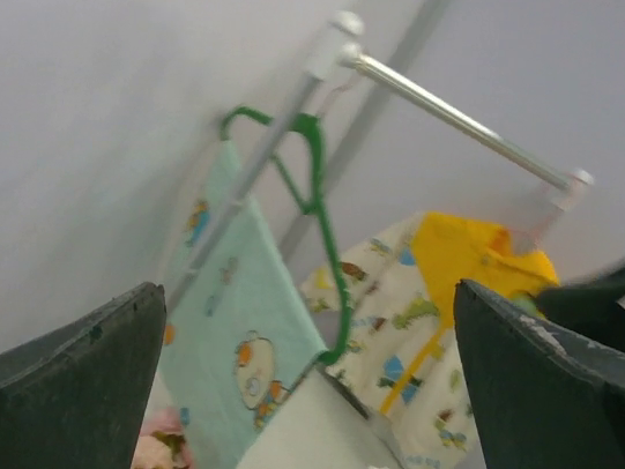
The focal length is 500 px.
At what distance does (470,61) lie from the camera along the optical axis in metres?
0.889

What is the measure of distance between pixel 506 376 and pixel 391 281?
80.3cm

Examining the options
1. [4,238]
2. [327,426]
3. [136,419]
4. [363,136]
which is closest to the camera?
[136,419]

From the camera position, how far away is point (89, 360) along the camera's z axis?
97 mm

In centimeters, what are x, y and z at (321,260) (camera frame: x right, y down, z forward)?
(1.8, 5.3, 103.2)

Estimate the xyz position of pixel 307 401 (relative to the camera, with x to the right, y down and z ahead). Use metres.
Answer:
(-0.009, 0.293, 0.882)

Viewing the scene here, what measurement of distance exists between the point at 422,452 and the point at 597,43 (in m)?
0.695

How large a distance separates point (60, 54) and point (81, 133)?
9.6 cm

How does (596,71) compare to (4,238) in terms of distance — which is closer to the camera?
(4,238)

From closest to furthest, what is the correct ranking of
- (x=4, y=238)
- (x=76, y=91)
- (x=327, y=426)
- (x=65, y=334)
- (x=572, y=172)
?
(x=65, y=334) → (x=76, y=91) → (x=4, y=238) → (x=572, y=172) → (x=327, y=426)

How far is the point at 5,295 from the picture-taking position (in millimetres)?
599

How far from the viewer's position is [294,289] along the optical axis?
0.474m

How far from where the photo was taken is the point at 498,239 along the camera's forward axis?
0.785m

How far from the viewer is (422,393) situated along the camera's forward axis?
0.787 meters

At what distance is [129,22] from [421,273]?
0.589m

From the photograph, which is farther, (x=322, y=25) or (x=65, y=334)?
(x=322, y=25)

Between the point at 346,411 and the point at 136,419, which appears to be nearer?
the point at 136,419

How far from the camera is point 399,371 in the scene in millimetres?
830

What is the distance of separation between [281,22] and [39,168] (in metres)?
0.355

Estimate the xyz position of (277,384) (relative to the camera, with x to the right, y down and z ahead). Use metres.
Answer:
(-0.033, 0.139, 0.466)

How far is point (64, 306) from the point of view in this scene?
0.696 metres

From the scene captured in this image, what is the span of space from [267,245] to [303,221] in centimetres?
53.2

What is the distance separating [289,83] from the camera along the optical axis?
758 mm
